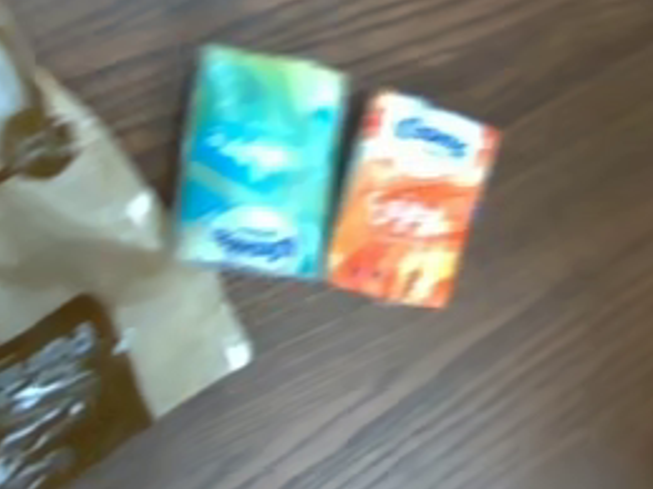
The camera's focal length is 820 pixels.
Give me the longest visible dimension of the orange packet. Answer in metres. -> 0.073
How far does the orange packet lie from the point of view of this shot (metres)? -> 0.297
